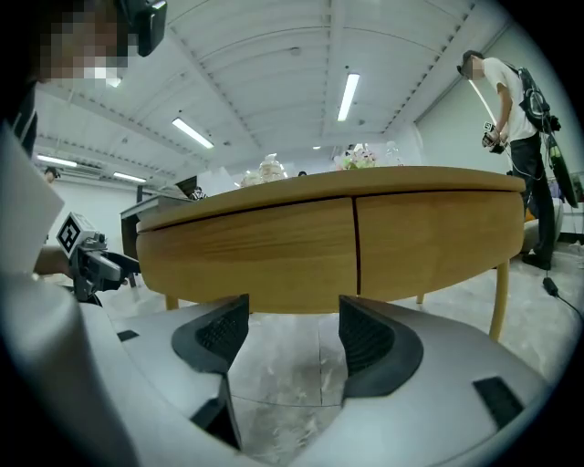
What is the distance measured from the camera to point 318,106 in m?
2.329

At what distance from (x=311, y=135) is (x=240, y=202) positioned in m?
4.242

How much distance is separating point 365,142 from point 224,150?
4199 millimetres

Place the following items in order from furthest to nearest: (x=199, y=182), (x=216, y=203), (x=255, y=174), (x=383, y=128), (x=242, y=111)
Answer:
1. (x=199, y=182)
2. (x=383, y=128)
3. (x=242, y=111)
4. (x=255, y=174)
5. (x=216, y=203)

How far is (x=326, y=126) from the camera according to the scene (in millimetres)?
2971

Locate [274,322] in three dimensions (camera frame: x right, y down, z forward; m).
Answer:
(-0.083, 0.408, 0.540)

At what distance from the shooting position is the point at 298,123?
113.75 inches

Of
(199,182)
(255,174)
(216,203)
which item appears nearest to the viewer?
(216,203)

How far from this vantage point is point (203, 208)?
0.139 m

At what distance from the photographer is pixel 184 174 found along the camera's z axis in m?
4.097

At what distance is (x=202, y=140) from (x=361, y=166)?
11.852 feet

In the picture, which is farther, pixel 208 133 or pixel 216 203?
pixel 208 133

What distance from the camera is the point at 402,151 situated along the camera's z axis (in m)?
2.679

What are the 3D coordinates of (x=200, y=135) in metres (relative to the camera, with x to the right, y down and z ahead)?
(-1.999, -2.052, 2.291)

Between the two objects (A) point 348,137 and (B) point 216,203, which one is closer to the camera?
(B) point 216,203

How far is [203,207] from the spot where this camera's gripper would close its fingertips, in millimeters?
127

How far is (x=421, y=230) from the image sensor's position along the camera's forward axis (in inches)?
4.27

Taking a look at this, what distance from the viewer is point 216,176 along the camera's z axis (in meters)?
4.311

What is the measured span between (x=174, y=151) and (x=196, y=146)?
63.2cm

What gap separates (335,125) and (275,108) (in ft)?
5.316

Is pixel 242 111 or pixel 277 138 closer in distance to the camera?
pixel 242 111

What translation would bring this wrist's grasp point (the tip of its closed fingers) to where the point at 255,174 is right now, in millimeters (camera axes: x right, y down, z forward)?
(-136, -264, 384)

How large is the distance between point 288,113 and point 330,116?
98.5 cm

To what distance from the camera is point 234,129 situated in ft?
9.034

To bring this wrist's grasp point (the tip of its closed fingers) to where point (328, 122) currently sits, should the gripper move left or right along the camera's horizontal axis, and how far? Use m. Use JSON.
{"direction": "right", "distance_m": 0.897}

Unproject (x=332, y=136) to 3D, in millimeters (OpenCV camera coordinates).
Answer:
(1142, -2705, 3433)
